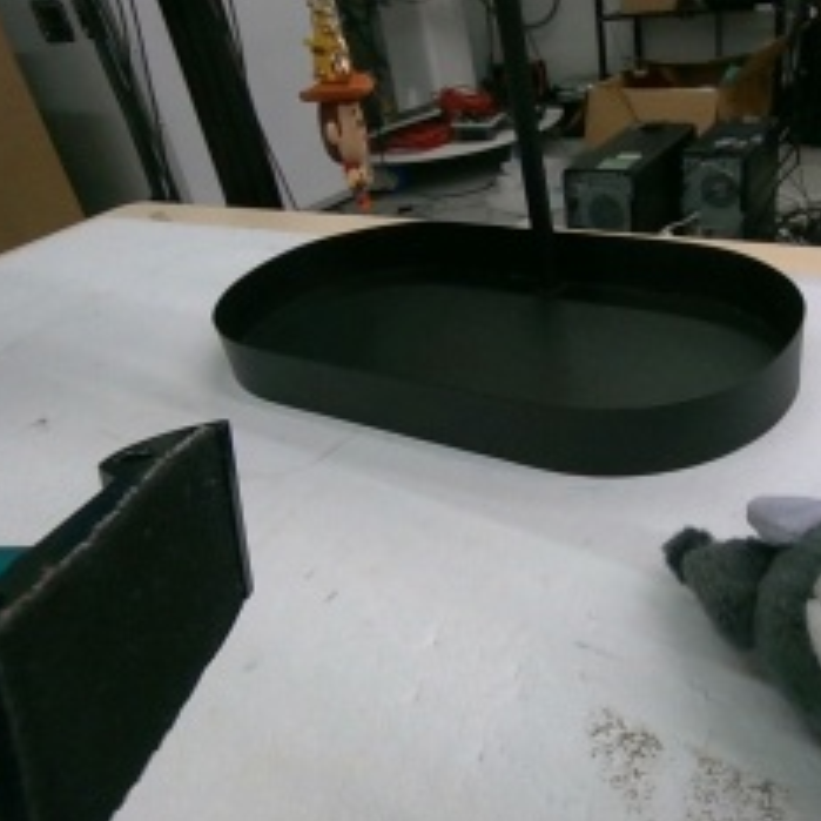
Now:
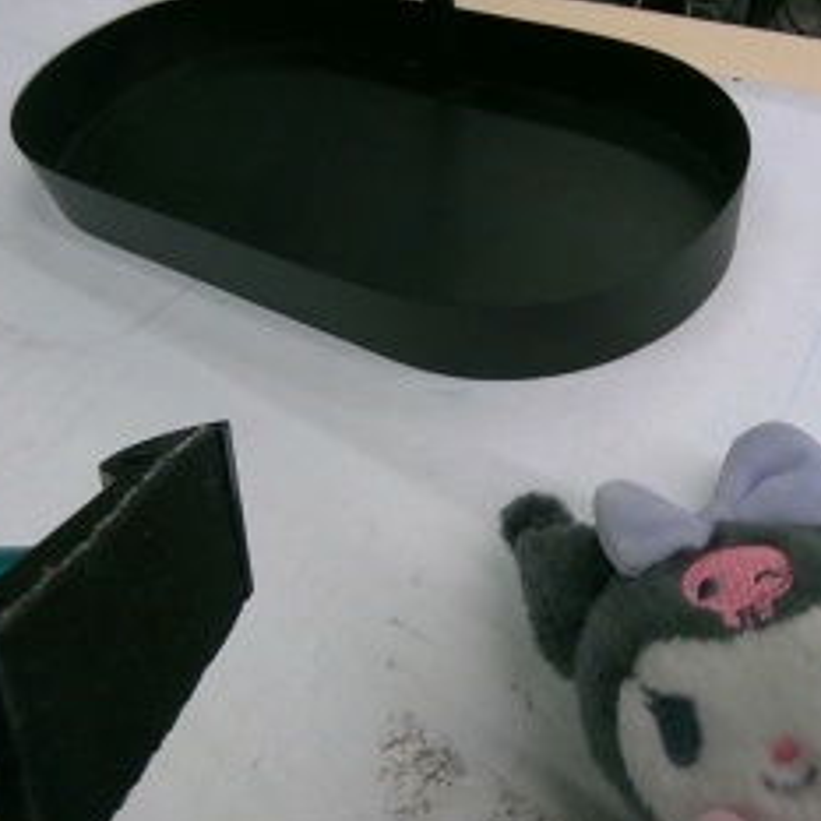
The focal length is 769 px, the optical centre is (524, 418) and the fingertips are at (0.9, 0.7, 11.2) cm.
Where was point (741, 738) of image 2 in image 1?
out of view
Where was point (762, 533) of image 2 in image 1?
out of view
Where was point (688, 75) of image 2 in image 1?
[744, 262]
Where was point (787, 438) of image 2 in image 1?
out of view
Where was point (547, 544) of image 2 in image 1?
[712, 553]
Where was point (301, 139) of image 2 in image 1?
[431, 327]
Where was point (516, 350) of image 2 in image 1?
[638, 447]
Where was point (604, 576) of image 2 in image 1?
[765, 563]
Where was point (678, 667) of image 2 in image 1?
out of view
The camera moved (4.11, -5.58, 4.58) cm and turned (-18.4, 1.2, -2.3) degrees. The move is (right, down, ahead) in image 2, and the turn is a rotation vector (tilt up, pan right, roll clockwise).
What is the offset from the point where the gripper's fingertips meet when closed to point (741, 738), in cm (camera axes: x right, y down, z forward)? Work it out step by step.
In image 1: out of view, so can't triangulate
Estimated depth: about 11.4 cm
Right of the camera = (x - centre x) * depth / focal length = (741 - 524) * 11.4 / 769 = 3.2 cm
Down from the camera = (y - centre y) * depth / focal length = (738 - 418) * 11.4 / 769 = 4.7 cm
From the fingertips = (right, down, depth) - fingertips = (3.2, 4.7, 11.4) - (0.9, 0.7, 11.2) = (2.3, 4.0, 0.2) cm
Between the fingers? no
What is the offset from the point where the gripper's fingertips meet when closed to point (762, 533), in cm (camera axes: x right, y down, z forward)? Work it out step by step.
In image 1: out of view, so can't triangulate
Estimated depth: about 13.7 cm
Right of the camera = (x - centre x) * depth / focal length = (762 - 524) * 13.7 / 769 = 4.2 cm
Down from the camera = (y - centre y) * depth / focal length = (533 - 418) * 13.7 / 769 = 2.0 cm
From the fingertips = (right, down, depth) - fingertips = (4.2, 2.0, 13.7) - (0.9, 0.7, 11.2) = (3.3, 1.3, 2.5) cm
Between the fingers? no
